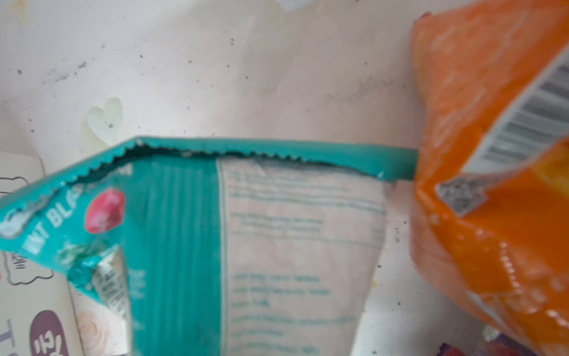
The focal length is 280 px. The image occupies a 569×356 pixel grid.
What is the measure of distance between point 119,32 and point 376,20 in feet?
0.568

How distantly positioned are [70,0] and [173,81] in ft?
0.382

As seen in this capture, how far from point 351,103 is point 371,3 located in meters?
0.050

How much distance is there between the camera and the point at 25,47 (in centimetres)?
21.6

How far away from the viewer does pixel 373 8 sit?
0.176 meters

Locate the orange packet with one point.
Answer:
(532,207)

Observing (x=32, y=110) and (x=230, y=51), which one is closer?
(x=230, y=51)

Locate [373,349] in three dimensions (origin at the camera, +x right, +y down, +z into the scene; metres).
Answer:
(0.048, 0.090, 0.158)

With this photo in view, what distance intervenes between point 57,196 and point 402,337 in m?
0.171

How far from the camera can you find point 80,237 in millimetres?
56

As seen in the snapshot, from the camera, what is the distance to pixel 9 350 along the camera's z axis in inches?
4.89

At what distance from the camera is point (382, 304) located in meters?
0.160

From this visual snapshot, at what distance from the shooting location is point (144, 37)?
0.198 metres

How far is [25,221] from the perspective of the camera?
0.170ft

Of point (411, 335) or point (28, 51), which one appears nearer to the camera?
point (411, 335)

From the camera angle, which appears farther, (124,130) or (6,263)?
(124,130)

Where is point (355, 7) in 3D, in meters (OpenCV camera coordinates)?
(0.037, -0.086, 0.178)

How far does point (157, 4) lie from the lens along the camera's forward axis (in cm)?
19.8
